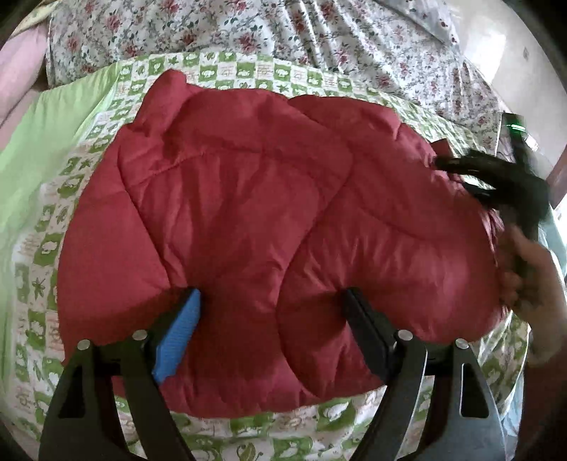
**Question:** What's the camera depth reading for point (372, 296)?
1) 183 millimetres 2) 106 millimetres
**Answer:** 2

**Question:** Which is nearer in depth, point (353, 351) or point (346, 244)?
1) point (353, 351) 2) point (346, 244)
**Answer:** 1

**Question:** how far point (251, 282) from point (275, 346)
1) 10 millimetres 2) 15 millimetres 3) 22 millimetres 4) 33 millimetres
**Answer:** 4

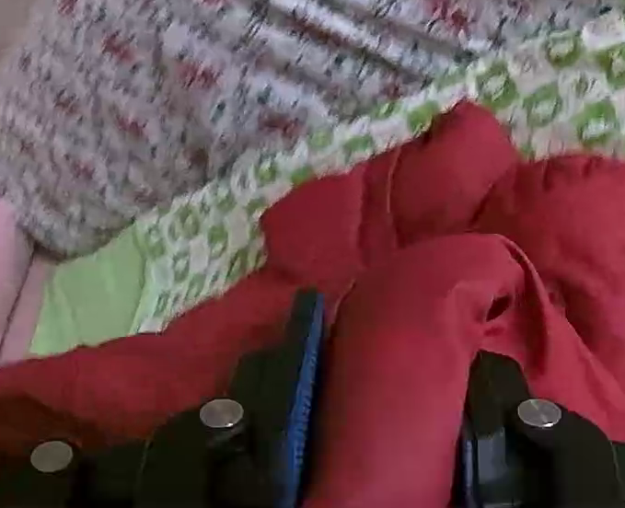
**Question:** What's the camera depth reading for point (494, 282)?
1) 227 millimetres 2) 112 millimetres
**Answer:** 2

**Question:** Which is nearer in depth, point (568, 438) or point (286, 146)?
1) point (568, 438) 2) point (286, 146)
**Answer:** 1

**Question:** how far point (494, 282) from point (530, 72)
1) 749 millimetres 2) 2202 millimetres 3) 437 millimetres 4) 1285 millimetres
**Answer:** 3

